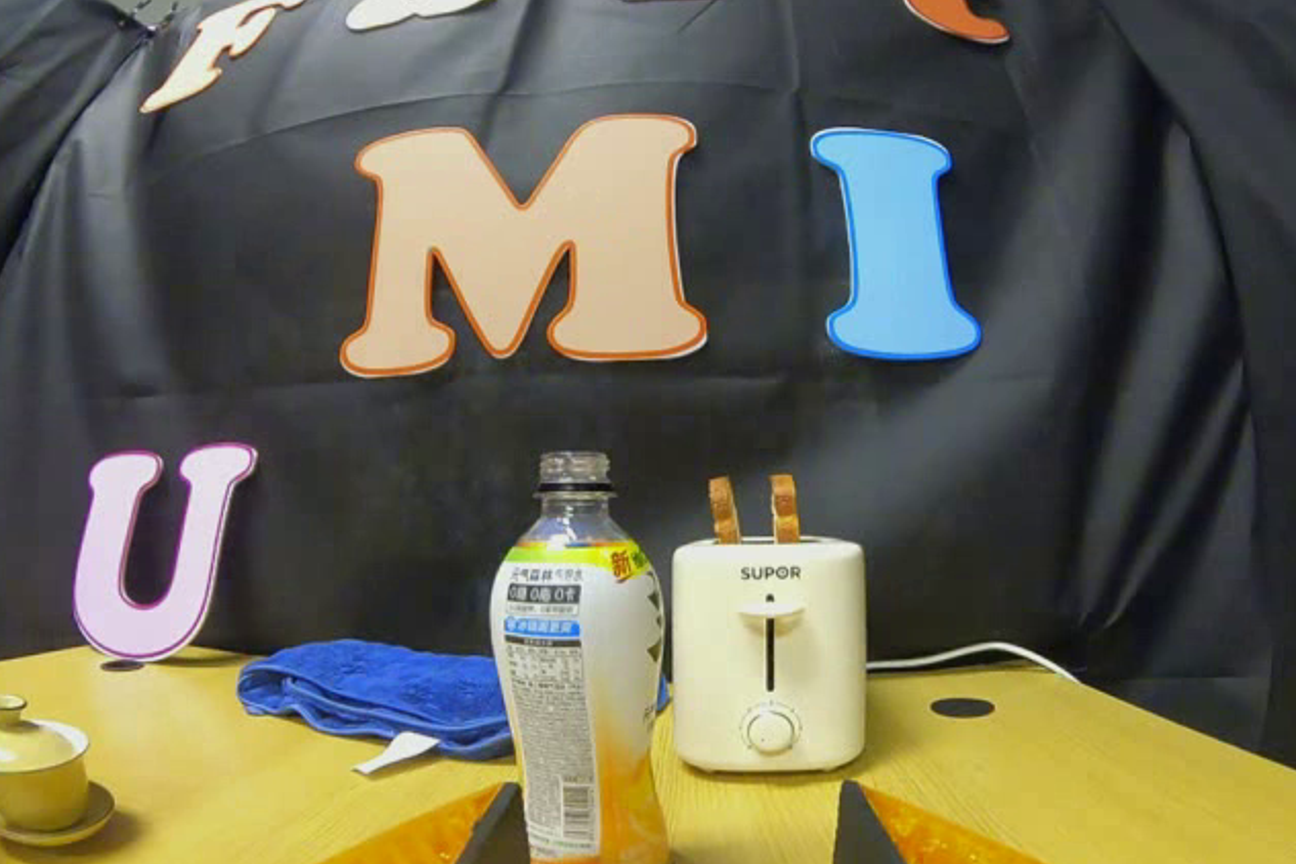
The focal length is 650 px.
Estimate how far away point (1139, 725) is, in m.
0.396
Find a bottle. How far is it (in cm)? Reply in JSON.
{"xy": [582, 682], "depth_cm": 20.8}
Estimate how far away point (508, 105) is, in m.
0.611
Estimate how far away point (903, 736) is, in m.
0.453
